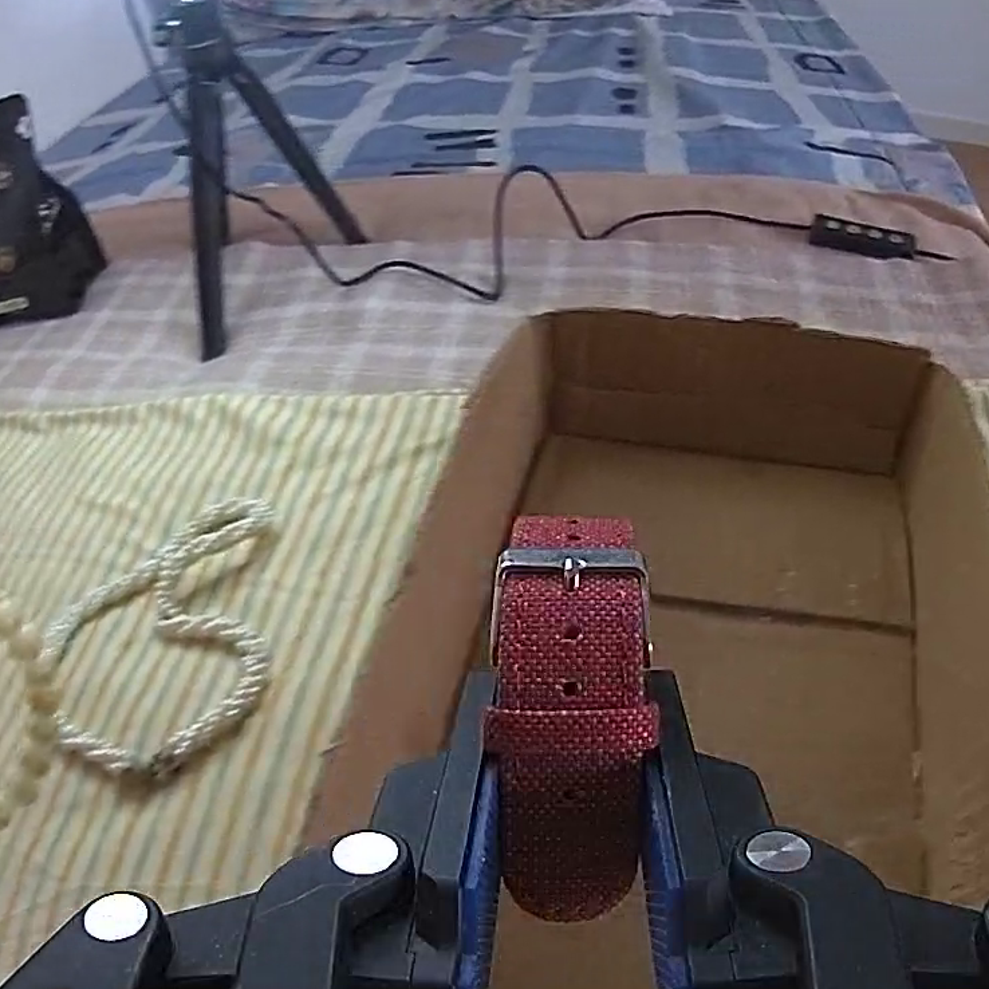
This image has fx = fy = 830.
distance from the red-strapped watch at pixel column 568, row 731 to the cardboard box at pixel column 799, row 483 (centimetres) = 25.2
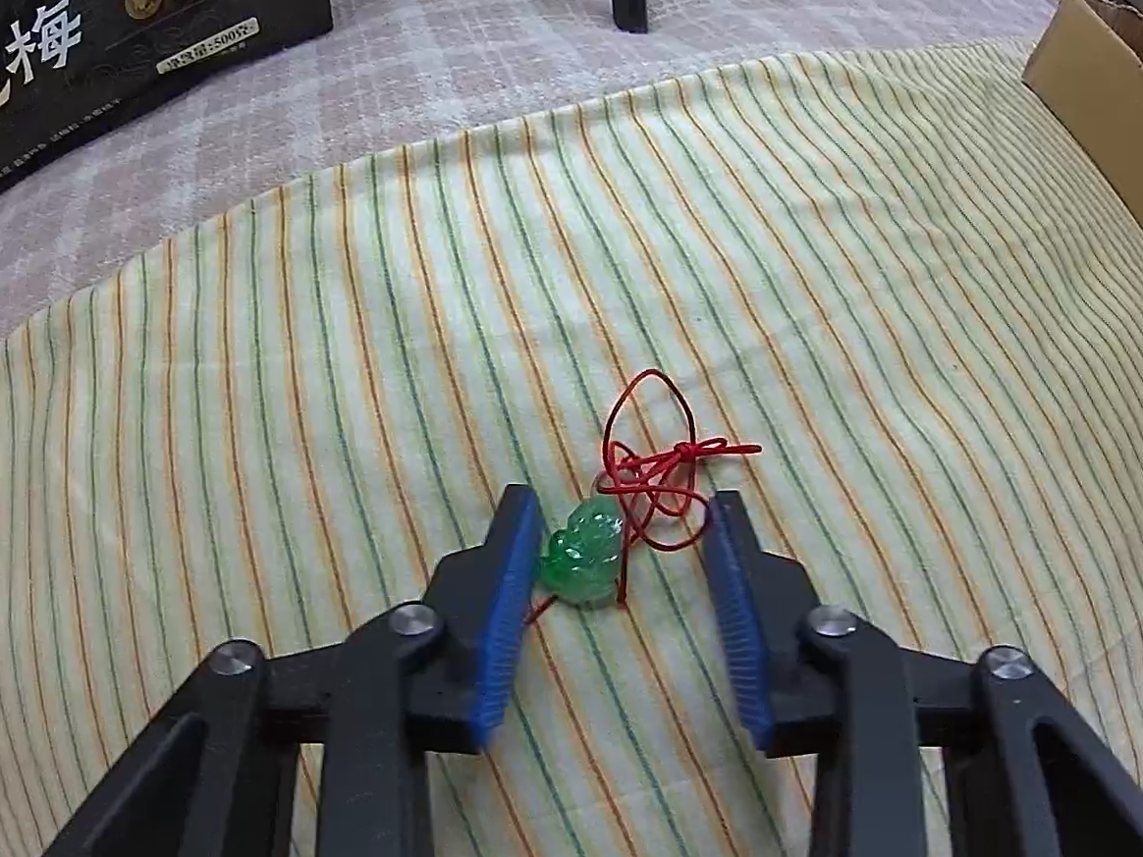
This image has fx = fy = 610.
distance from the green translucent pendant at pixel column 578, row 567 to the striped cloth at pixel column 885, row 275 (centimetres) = 12.0
